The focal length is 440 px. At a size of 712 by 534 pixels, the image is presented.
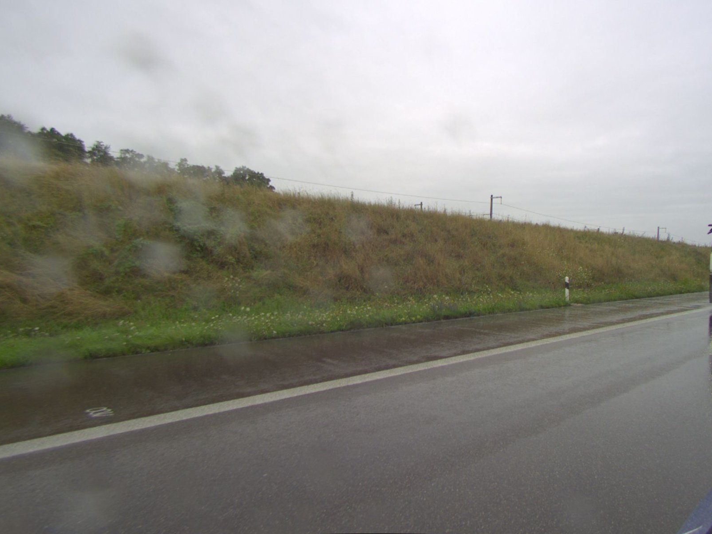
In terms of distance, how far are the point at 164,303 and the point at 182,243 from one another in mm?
2310

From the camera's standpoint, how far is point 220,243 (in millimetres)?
14308

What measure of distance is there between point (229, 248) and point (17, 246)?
515cm

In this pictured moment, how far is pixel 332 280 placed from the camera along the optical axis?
1479 centimetres

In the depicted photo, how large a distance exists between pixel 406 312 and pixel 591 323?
471 cm

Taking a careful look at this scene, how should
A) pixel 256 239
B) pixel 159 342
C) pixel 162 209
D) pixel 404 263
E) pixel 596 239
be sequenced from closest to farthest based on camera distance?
pixel 159 342 < pixel 162 209 < pixel 256 239 < pixel 404 263 < pixel 596 239

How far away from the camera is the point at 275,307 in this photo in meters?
12.2

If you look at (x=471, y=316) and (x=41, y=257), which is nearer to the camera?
(x=41, y=257)

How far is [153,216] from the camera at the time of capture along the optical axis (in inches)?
541

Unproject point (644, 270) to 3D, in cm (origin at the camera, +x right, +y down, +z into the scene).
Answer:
(2170, 25, 3212)

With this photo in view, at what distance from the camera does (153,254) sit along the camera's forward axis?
40.4ft

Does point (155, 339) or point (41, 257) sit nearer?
point (155, 339)

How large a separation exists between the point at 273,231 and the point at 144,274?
4.93 metres

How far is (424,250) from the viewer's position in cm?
1918

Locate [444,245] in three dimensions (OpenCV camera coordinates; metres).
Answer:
(4.20, -0.97, 20.74)

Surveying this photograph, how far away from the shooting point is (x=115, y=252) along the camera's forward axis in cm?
1182

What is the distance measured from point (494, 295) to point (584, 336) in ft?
23.8

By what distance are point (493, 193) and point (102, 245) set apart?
49.6 meters

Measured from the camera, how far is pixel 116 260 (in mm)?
11576

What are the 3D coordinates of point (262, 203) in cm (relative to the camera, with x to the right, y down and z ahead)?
(-355, -236, 1713)

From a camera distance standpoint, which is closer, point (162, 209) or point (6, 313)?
point (6, 313)

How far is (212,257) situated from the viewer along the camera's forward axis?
43.9 ft

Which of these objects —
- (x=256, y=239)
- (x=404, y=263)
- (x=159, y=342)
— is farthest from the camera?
(x=404, y=263)
